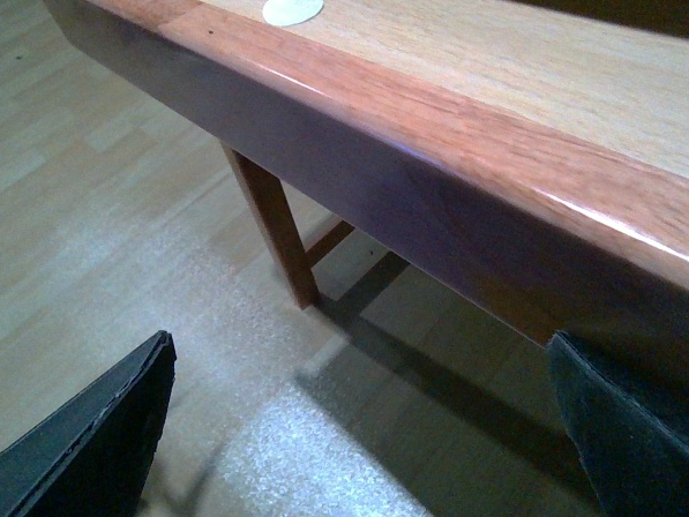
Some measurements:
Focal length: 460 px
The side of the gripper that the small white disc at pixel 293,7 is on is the left.
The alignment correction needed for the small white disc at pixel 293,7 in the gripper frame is 19 mm to the left and 60 mm up.
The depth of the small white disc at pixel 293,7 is 190 mm.
